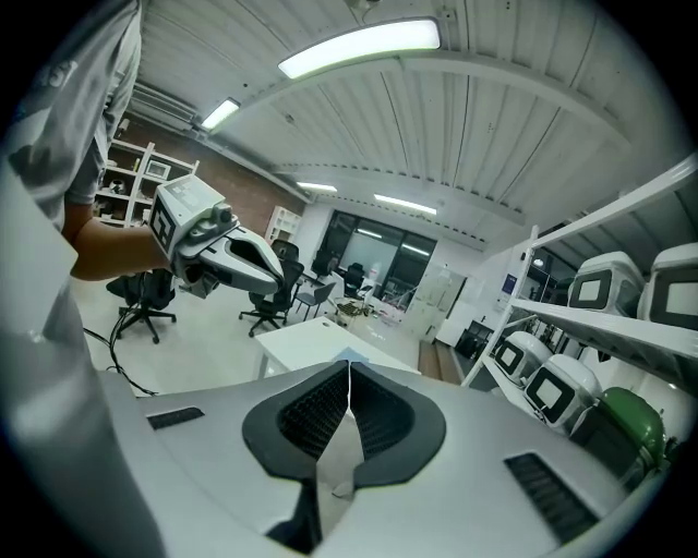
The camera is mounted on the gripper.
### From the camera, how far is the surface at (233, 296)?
About 2.33 m.

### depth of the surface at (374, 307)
About 4.39 m.

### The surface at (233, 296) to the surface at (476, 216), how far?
About 4.45 m.

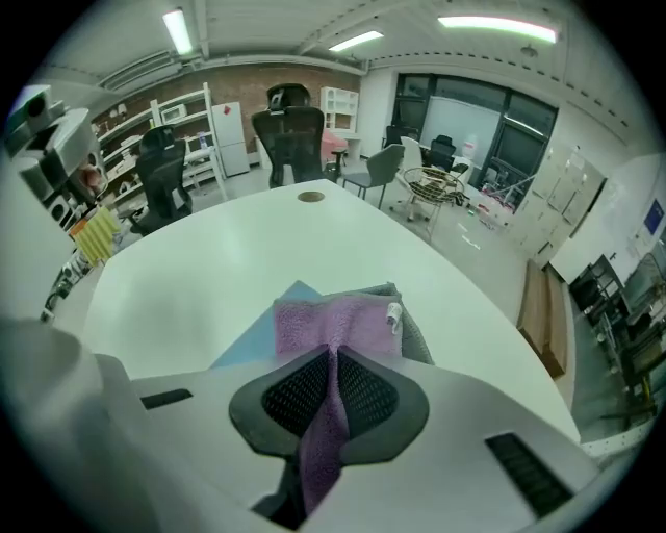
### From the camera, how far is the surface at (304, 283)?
About 0.17 m.

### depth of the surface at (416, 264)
About 0.20 m.

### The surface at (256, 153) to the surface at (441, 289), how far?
About 4.47 m.

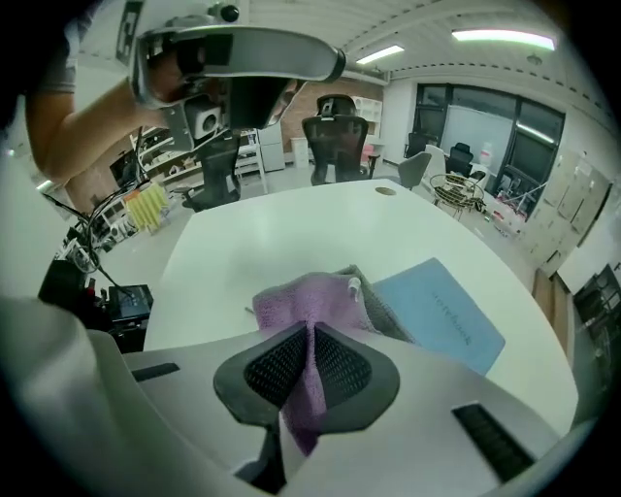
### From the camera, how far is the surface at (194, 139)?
About 0.10 m.

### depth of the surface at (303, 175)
About 2.97 m.

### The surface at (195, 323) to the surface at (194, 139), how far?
About 0.19 m.

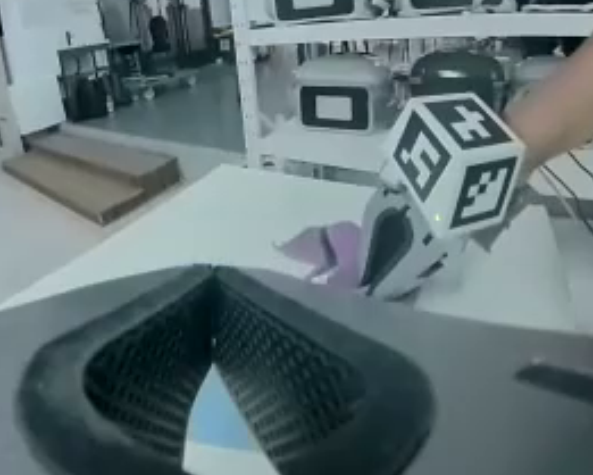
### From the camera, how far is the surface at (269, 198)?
About 0.60 m.

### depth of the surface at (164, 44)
About 4.13 m.

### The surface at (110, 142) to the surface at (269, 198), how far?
About 2.47 m.

